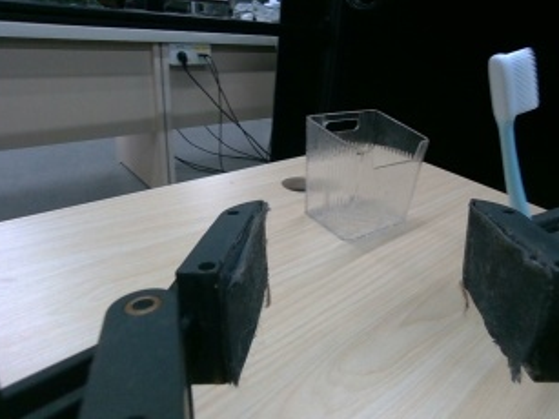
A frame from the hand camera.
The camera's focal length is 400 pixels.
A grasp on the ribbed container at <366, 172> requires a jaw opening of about 12 cm.
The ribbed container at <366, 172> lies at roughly 39 cm from the camera.
